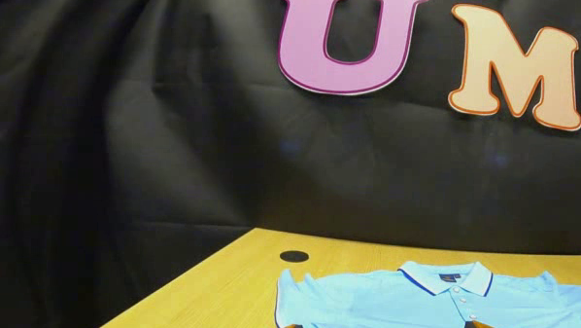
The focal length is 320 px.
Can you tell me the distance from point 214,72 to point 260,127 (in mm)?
191

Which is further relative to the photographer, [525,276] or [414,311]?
[525,276]

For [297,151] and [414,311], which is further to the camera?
[297,151]

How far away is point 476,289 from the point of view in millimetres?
368

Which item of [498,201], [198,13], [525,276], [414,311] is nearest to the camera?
[414,311]

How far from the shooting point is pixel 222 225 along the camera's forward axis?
0.670 metres

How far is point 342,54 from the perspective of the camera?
596 mm

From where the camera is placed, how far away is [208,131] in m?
0.670

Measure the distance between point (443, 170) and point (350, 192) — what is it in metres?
0.193

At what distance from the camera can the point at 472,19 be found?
52.8 centimetres

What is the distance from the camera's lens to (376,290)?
0.400 m

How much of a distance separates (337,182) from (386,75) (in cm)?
26.0

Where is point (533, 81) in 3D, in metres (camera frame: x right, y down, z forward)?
(0.484, -0.222, 0.484)

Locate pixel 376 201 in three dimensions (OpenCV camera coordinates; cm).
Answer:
(17.0, 8.5, 59.6)

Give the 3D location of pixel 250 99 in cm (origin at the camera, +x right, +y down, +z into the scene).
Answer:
(-9.1, -15.2, 64.7)

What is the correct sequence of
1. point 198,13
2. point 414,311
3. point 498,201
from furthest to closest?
point 198,13 > point 498,201 > point 414,311

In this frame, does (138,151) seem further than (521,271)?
Yes

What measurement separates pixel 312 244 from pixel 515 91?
1.813ft

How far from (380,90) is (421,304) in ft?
1.462

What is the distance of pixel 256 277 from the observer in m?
0.441

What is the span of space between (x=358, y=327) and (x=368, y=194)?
340mm

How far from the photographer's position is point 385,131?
1.903 ft

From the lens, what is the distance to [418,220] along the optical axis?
0.578 meters
